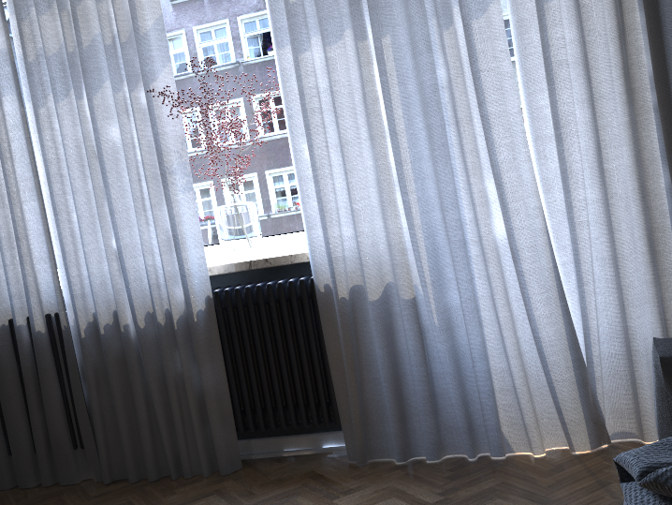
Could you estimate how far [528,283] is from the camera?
2894 millimetres

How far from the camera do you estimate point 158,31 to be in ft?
10.8

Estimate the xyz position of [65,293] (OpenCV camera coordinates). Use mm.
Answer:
(-1125, 172, 3534)

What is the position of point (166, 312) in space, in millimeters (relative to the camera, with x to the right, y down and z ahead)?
(-683, 242, 3399)

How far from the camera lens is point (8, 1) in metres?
3.45

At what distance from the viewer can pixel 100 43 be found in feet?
11.0

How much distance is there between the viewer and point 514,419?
3.00 metres

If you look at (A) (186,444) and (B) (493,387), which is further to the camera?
(A) (186,444)

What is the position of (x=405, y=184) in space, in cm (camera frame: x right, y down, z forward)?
(25, -25, 301)

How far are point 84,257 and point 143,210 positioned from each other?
13.2 inches

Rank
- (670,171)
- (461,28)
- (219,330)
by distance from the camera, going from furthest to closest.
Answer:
(219,330)
(461,28)
(670,171)

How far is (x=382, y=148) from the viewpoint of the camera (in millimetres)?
3023

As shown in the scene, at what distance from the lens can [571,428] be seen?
290 centimetres

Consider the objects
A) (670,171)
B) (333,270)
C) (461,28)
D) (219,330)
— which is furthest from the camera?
(219,330)

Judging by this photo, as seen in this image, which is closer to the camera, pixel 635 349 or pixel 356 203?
pixel 635 349

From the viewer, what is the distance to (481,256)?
2972mm

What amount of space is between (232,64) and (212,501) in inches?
71.2

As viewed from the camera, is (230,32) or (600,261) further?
(230,32)

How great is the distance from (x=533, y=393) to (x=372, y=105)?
1203mm

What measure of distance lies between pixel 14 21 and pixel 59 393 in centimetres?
155

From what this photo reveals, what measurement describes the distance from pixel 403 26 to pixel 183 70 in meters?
1.14

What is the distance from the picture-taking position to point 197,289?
3.34 metres

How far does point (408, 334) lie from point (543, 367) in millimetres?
505
